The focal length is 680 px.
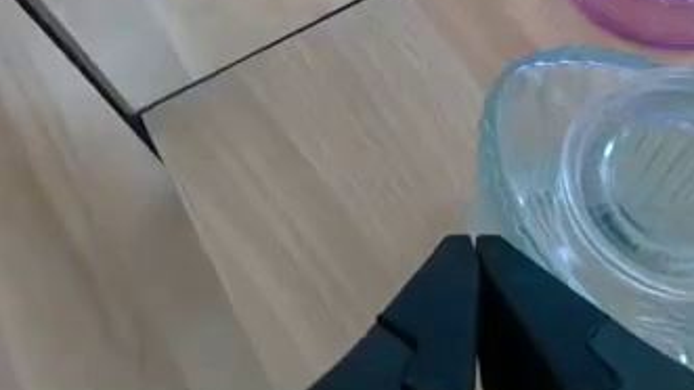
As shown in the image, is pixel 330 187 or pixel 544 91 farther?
pixel 330 187

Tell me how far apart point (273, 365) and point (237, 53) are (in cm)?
13.1

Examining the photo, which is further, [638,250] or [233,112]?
[233,112]

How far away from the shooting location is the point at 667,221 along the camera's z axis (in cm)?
13.6

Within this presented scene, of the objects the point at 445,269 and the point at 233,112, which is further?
the point at 233,112

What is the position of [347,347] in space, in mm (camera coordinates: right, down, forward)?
(1, 36, 168)

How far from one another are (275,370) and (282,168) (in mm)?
52

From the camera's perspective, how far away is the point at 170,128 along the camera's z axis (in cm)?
19.6

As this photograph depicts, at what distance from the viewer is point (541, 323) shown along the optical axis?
73mm

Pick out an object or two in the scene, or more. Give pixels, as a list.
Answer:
- clear round vase (676, 221)

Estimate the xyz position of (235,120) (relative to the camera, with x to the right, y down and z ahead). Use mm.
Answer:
(-31, -21, 194)

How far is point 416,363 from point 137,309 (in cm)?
17.6

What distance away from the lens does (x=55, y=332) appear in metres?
0.23

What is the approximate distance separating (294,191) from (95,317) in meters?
0.09

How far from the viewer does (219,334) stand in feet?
0.72

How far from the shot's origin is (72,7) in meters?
0.28

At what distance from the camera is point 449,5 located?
0.652 feet

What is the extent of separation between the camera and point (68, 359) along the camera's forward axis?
0.22 m
